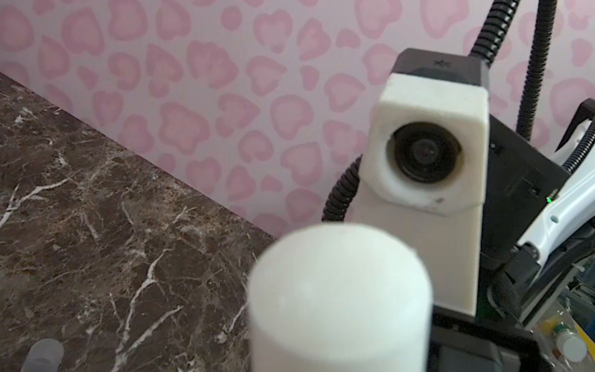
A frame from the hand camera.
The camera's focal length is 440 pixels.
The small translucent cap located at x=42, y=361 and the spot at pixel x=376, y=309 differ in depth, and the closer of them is the spot at pixel x=376, y=309.
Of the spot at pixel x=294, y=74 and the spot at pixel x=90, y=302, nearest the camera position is the spot at pixel x=90, y=302.
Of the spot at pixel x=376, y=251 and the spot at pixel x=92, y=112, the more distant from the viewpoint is the spot at pixel x=92, y=112.
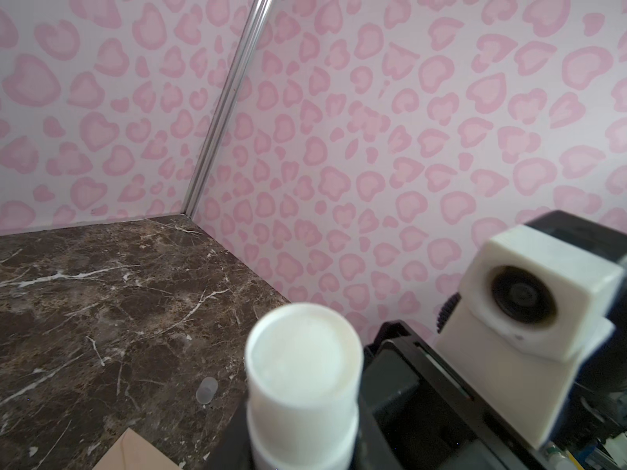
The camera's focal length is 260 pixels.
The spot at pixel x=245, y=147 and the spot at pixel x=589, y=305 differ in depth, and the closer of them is the spot at pixel x=589, y=305.
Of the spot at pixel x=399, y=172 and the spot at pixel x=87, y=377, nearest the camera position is the spot at pixel x=87, y=377.
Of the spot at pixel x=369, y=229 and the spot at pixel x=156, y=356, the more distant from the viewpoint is the spot at pixel x=369, y=229.
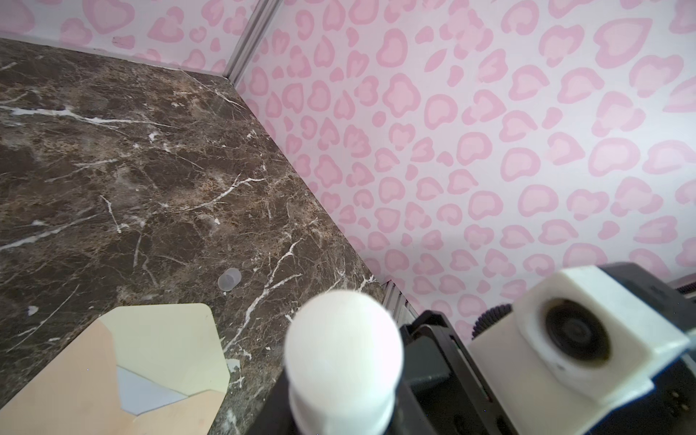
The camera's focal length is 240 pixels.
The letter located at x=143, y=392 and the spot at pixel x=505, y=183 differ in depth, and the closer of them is the letter located at x=143, y=392.
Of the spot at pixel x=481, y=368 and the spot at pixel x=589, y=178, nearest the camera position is the spot at pixel x=481, y=368.
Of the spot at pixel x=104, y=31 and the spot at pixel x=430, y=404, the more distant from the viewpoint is the spot at pixel x=104, y=31.
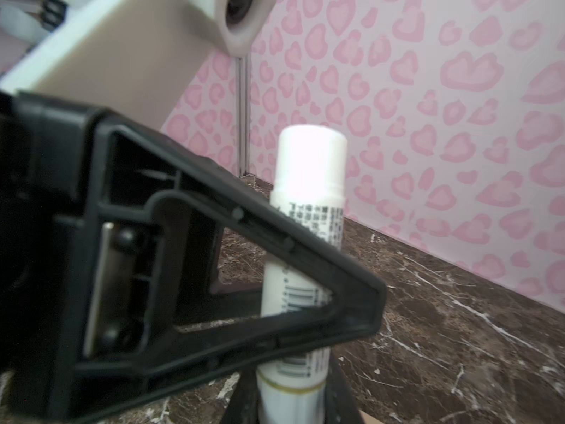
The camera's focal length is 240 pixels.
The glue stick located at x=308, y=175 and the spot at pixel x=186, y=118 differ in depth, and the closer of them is the glue stick located at x=308, y=175.
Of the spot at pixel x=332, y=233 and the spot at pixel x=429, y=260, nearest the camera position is the spot at pixel x=332, y=233.
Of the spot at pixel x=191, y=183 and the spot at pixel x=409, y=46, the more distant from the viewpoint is the spot at pixel x=409, y=46.
